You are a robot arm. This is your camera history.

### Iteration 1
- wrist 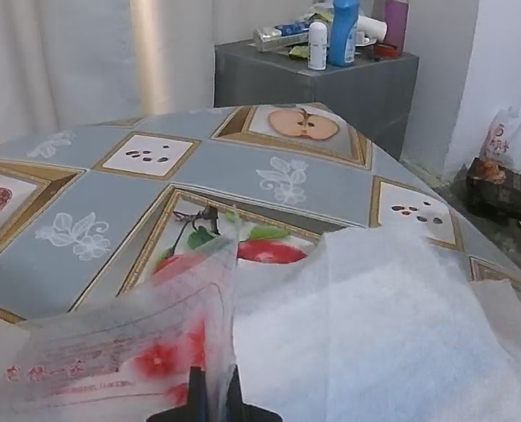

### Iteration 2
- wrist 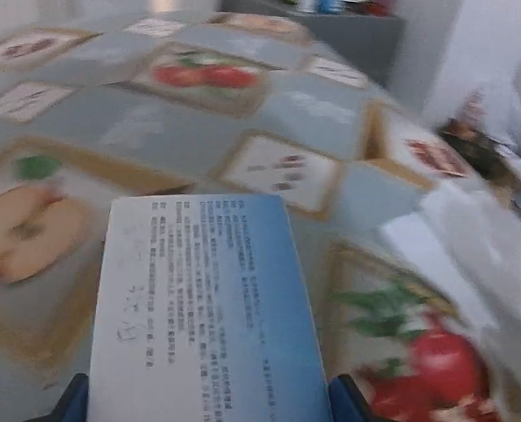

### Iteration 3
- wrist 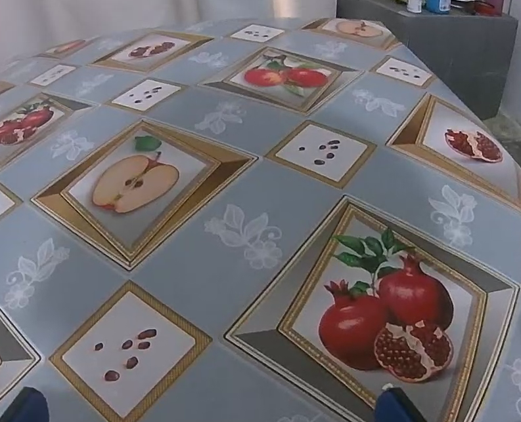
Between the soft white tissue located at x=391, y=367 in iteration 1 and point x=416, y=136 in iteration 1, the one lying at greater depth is point x=416, y=136 in iteration 1.
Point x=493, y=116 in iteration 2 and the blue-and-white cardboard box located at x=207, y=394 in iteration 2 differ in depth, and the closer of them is the blue-and-white cardboard box located at x=207, y=394 in iteration 2.
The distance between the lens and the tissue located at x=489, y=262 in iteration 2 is 221mm.
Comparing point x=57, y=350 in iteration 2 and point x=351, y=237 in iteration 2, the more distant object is point x=351, y=237 in iteration 2.
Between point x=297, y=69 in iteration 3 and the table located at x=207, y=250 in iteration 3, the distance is 277mm.
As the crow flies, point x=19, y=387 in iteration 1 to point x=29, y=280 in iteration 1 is 75mm.
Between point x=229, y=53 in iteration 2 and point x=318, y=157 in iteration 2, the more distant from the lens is point x=229, y=53 in iteration 2.
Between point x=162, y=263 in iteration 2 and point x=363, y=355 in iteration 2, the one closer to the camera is point x=162, y=263 in iteration 2.
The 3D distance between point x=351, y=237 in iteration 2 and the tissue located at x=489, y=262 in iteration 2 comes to 96mm.
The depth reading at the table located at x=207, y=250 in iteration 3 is 247mm.
